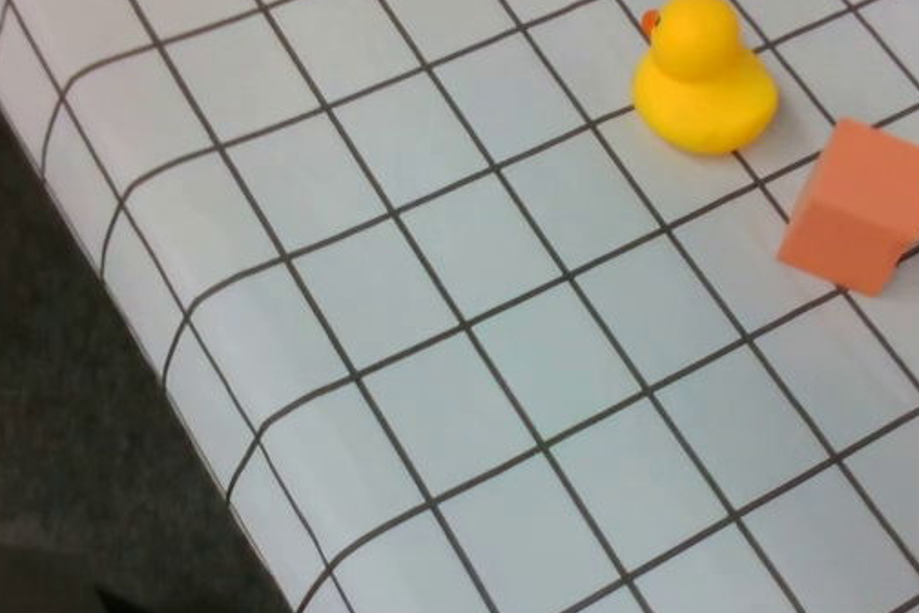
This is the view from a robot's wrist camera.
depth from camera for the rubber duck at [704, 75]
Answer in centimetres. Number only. 37.7
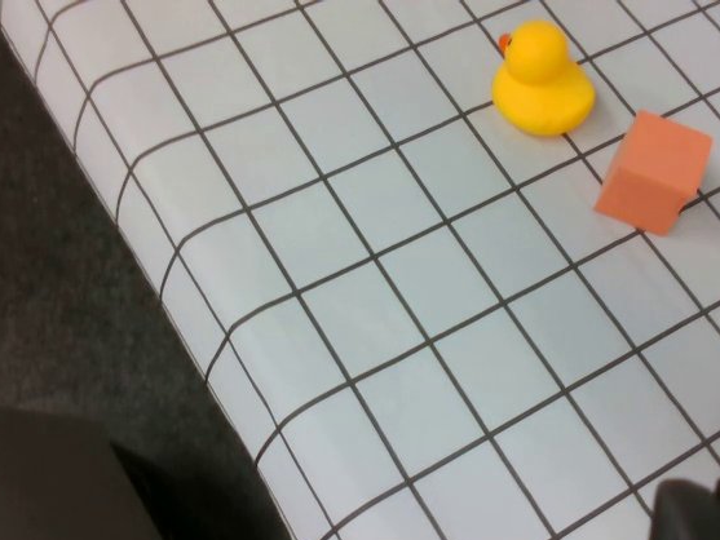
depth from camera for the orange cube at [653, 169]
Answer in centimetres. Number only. 35.1
